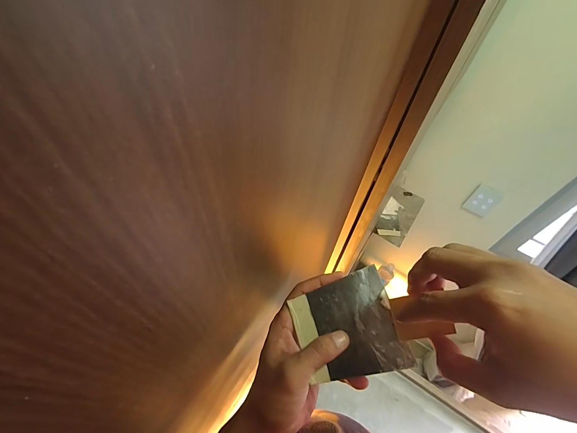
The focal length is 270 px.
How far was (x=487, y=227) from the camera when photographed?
1.149 metres

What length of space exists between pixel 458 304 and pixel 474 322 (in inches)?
0.52

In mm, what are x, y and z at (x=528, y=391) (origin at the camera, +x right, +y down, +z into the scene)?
(152, 111, 173)

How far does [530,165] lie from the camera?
100.5 cm

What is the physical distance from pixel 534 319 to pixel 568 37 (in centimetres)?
121.8

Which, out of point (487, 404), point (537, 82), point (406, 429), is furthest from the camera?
point (487, 404)

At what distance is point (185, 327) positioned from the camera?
13.9cm

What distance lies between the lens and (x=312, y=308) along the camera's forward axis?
0.286 meters

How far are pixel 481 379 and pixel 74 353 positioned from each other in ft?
0.787

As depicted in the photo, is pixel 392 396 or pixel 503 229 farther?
pixel 392 396

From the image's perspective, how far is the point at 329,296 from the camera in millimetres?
288

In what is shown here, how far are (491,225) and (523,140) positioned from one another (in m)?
0.339

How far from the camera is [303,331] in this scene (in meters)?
0.278

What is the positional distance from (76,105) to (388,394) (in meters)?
1.711

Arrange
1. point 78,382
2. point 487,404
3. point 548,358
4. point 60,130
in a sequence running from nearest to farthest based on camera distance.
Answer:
point 78,382 → point 548,358 → point 60,130 → point 487,404

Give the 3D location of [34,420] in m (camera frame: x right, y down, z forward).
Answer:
(-0.077, 0.062, 0.083)

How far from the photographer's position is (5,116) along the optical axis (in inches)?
6.83

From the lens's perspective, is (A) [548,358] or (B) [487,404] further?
(B) [487,404]

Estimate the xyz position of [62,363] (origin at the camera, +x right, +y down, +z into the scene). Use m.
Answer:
(-0.066, 0.043, 0.080)

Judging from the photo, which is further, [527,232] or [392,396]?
[392,396]

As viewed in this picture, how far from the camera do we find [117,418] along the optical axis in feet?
0.423

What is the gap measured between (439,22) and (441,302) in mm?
242

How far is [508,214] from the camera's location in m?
1.057
